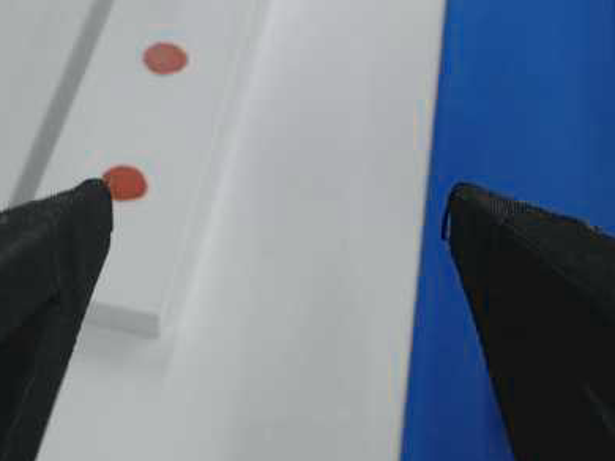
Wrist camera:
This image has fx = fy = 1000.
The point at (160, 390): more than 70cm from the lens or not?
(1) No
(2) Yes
1
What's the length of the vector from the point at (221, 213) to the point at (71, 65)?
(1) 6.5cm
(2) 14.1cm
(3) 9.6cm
3
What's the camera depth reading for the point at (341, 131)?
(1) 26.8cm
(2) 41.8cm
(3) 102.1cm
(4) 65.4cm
2
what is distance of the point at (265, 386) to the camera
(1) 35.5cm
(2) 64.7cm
1
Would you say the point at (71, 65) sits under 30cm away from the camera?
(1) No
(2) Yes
1
